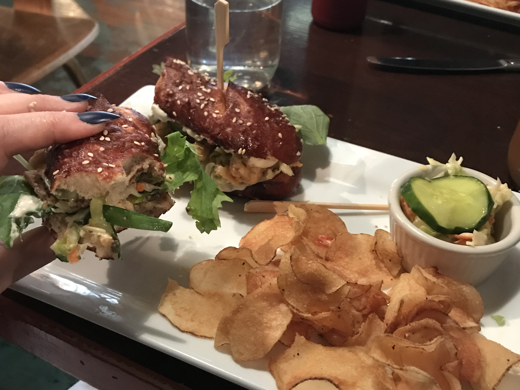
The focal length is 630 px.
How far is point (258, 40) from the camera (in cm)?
50.1
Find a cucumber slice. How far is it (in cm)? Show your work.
Pixel: (450, 202)
Opposite edges: (401, 193), (490, 209)
Apparent span = √((490 − 401)² + (209 − 193)²) = 90 px
Physical span ≈ 4.9 cm
Depth = focal length × physical span / apparent span = 630 × 4.9 / 90 = 34.3 cm
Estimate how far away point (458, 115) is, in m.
0.499
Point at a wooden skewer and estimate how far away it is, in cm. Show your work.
Pixel: (285, 205)
Opposite edges: (243, 205), (387, 205)
Apparent span = 387 − 243 = 144 px
Physical span ≈ 9.2 cm
Depth = focal length × physical span / apparent span = 630 × 9.2 / 144 = 40.2 cm
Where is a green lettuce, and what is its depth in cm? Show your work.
Pixel: (202, 182)
Opposite edges: (168, 135), (216, 227)
Apparent span = √((216 − 168)² + (227 − 135)²) = 104 px
Physical span ≈ 6.0 cm
Depth = focal length × physical span / apparent span = 630 × 6.0 / 104 = 36.3 cm
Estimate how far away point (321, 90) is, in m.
0.522
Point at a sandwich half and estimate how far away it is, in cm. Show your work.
Pixel: (231, 132)
Opposite edges: (161, 75), (297, 187)
Apparent span = √((297 − 161)² + (187 − 75)²) = 176 px
Physical span ≈ 11.3 cm
Depth = focal length × physical span / apparent span = 630 × 11.3 / 176 = 40.4 cm
